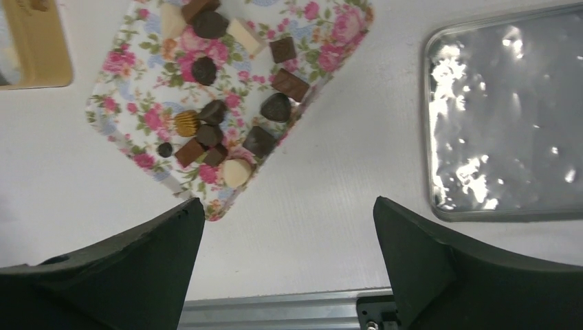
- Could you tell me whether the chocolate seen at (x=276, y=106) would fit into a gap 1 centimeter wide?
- No.
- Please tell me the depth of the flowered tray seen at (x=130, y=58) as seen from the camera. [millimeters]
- 337 millimeters from the camera.
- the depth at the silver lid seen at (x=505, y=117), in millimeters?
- Its depth is about 272 millimeters.
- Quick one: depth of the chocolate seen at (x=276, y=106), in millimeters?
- Approximately 301 millimeters.
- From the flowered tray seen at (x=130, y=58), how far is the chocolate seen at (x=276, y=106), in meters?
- That's roughly 0.183 meters.
